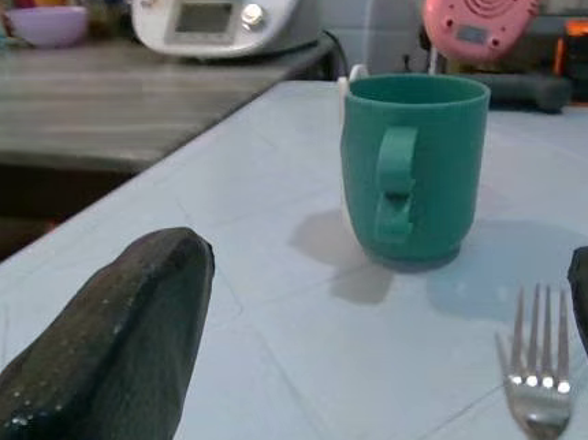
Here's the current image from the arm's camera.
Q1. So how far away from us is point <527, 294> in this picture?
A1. 27.7 cm

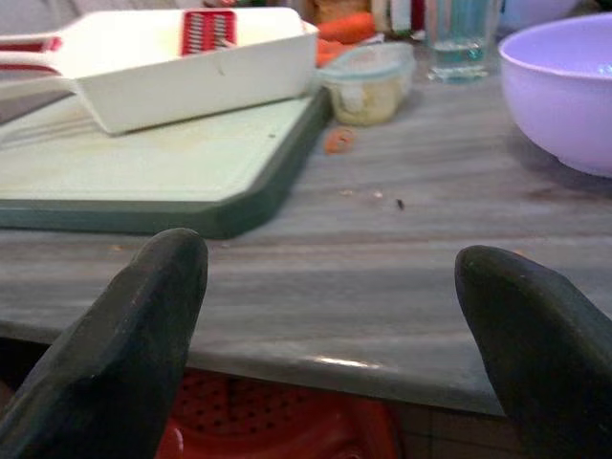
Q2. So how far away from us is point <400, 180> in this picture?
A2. 24.0 cm

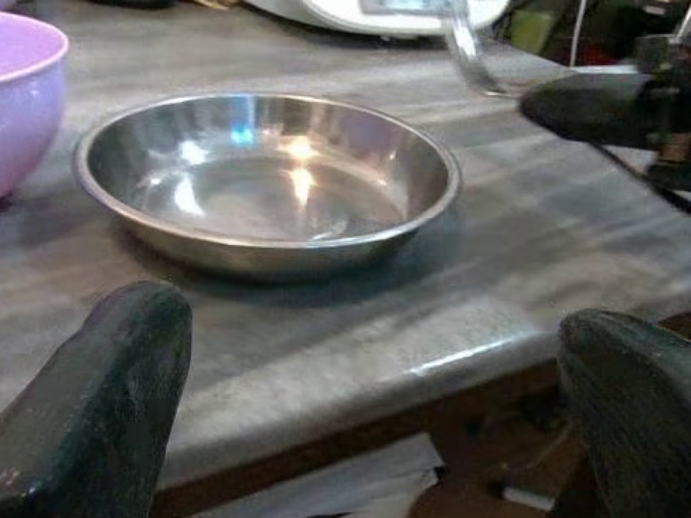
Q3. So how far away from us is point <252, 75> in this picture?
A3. 45.0 cm

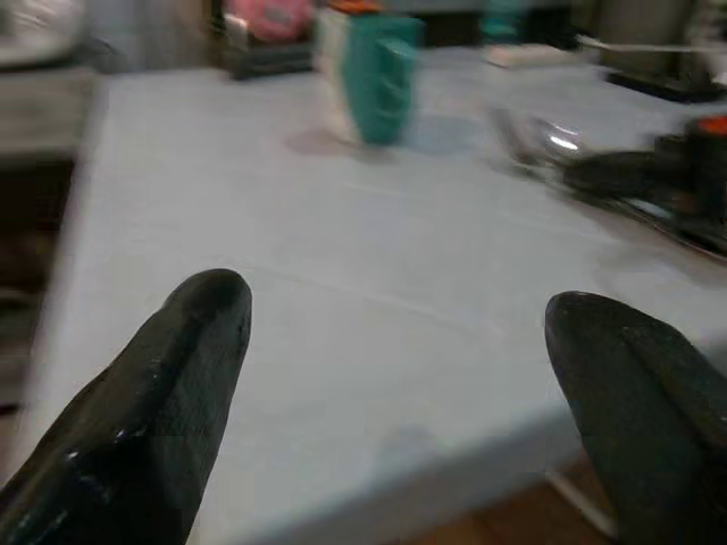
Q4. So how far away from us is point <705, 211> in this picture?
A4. 25.0 cm

